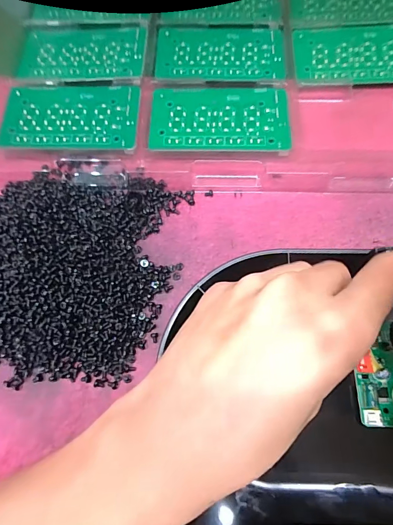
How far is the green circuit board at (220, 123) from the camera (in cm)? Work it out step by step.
Opposite edges: (150, 119), (289, 119)
Real size ≈ 10.8 cm
Apparent size = 289 - 150 = 139 px
Focal length ≈ 350 px
Distance = focal length * real size / apparent size = 350 * 10.8 / 139 = 27.2 cm
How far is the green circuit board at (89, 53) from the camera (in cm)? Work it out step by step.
Opposite edges: (21, 55), (144, 52)
Real size ≈ 10.4 cm
Apparent size = sqrt((144 - 21)^2 + (55 - 52)^2) = 123 px
Distance = focal length * real size / apparent size = 350 * 10.4 / 123 = 29.6 cm
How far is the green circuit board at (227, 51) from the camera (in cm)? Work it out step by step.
Opposite edges: (156, 53), (284, 55)
Real size ≈ 10.9 cm
Apparent size = sqrt((284 - 156)^2 + (55 - 53)^2) = 128 px
Distance = focal length * real size / apparent size = 350 * 10.9 / 128 = 29.8 cm
